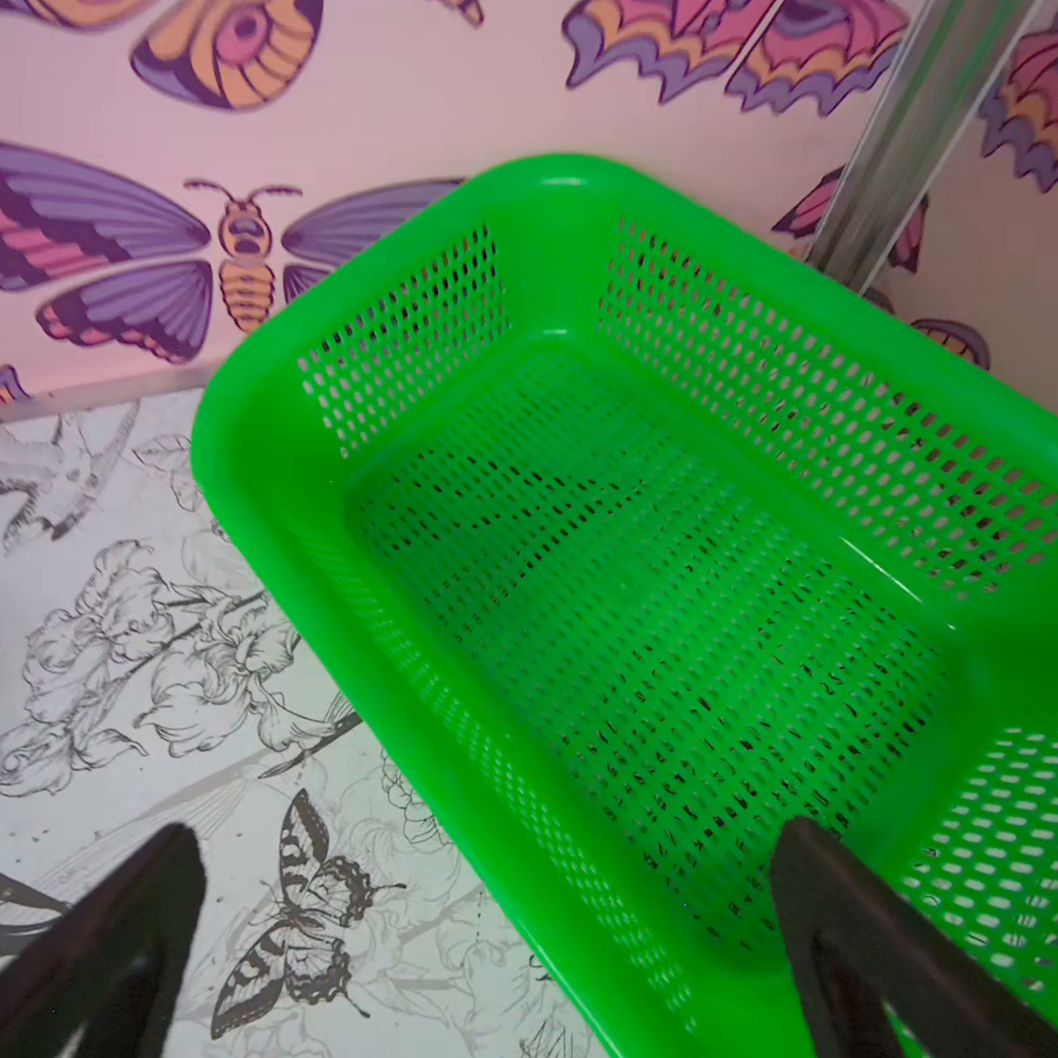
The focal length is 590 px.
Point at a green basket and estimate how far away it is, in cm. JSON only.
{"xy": [696, 570], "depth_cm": 31.5}
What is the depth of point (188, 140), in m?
0.315
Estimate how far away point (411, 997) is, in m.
0.250
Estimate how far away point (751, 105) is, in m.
0.341
